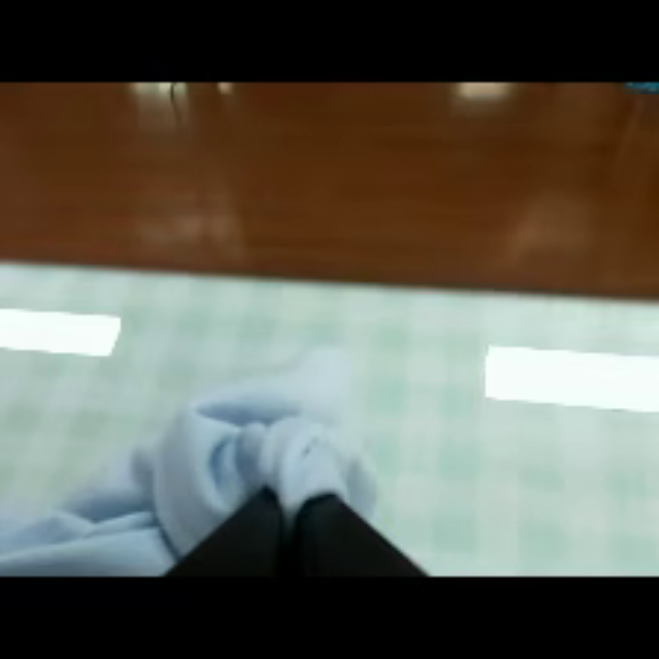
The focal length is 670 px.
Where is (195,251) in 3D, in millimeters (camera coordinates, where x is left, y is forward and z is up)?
(117, 879, 150)

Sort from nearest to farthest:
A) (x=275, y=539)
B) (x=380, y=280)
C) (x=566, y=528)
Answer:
1. (x=275, y=539)
2. (x=566, y=528)
3. (x=380, y=280)

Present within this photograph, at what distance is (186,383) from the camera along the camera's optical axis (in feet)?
2.48

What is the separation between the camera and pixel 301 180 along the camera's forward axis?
0.94 metres

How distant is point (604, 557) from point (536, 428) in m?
0.14

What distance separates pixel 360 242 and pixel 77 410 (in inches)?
15.89

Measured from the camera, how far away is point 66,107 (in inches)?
43.21

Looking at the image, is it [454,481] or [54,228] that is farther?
[54,228]

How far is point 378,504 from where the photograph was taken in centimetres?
65.1

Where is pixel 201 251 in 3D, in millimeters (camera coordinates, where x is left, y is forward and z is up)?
(109, 877, 150)

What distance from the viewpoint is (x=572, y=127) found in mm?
965

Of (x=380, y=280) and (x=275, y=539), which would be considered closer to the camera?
(x=275, y=539)

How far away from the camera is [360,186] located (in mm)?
928

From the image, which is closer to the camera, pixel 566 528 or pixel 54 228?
pixel 566 528

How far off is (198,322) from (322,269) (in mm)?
168

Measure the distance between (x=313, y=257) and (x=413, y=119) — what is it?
31.7 cm

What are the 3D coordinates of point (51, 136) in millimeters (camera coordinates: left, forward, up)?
(365, 1054, 359)

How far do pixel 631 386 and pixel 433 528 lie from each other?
10.50 inches

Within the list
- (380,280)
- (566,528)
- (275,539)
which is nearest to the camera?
(275,539)

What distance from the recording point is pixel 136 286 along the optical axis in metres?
0.85

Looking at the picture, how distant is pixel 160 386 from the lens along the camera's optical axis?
75.6cm

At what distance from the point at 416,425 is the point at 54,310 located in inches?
18.28

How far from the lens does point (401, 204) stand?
2.952 feet
